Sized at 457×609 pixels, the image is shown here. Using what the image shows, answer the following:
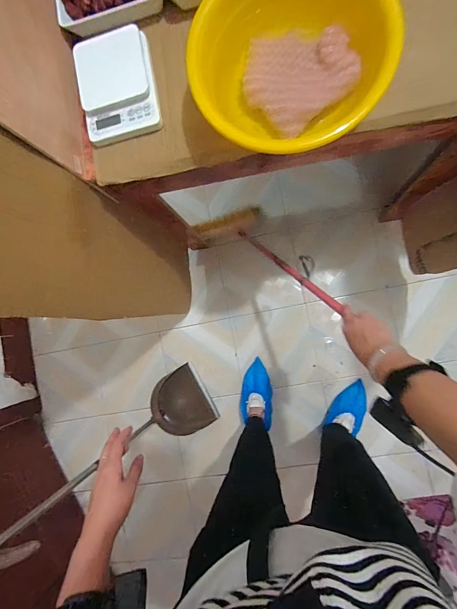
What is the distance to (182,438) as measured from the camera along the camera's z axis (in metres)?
1.270

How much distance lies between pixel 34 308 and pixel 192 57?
1.427 feet

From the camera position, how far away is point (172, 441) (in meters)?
1.276

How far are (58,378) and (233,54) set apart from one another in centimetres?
134.9

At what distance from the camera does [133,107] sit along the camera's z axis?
540mm

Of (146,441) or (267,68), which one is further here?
(146,441)

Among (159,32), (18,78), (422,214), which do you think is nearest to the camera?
(18,78)

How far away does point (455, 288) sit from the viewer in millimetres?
1111

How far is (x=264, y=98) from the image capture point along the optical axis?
1.579 ft

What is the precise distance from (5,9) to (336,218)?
40.84 inches

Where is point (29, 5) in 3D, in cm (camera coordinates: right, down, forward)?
(-30.7, -46.0, 47.7)

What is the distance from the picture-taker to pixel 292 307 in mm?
1210

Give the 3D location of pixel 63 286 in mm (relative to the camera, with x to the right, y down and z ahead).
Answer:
(-279, -30, 525)

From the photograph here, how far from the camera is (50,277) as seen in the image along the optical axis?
49.2cm

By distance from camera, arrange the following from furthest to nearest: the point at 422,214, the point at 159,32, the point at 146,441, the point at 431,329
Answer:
the point at 146,441, the point at 431,329, the point at 422,214, the point at 159,32

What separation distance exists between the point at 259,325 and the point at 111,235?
70.9 centimetres

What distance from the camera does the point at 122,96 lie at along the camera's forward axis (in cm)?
53.8

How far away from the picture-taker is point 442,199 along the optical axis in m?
0.915

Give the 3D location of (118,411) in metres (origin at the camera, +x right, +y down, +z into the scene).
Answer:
(-0.459, 0.450, 1.298)

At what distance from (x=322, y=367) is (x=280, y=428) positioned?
0.293 meters

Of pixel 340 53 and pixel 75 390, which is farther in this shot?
pixel 75 390

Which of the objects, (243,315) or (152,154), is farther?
(243,315)

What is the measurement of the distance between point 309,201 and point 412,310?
558 millimetres
